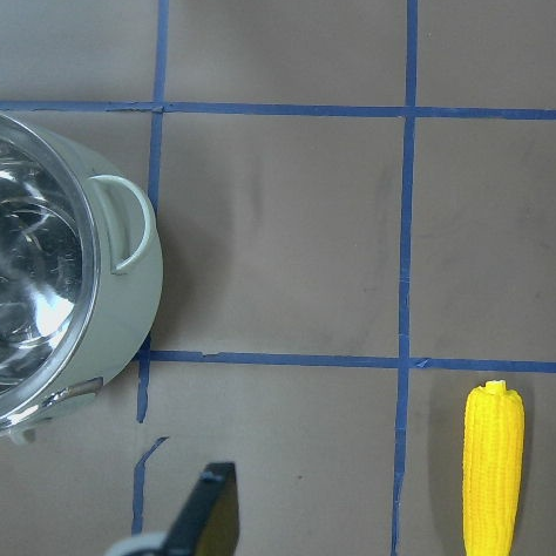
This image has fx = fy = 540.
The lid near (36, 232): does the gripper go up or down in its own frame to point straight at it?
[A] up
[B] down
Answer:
[A]
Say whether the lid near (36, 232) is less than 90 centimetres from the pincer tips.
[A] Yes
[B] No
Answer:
[A]
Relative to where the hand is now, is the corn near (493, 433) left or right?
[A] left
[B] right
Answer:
[B]
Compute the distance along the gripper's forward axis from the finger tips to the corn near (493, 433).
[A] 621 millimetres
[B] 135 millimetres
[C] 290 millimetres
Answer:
[C]
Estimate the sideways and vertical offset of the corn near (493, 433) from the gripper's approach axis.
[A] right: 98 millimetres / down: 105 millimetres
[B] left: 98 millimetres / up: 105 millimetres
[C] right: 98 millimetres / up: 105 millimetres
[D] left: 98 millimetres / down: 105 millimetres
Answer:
[A]
